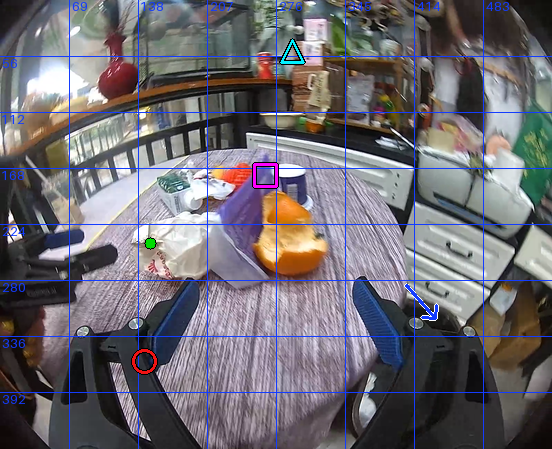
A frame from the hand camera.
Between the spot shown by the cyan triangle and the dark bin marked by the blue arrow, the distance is 143.2 cm.
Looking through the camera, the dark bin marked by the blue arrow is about 33.0 cm away.
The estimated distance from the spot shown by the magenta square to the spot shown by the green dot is 15.4 cm.
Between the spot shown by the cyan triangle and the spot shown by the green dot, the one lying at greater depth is the spot shown by the cyan triangle.
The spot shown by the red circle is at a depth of 4.8 cm.
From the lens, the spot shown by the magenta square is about 25.7 cm away.
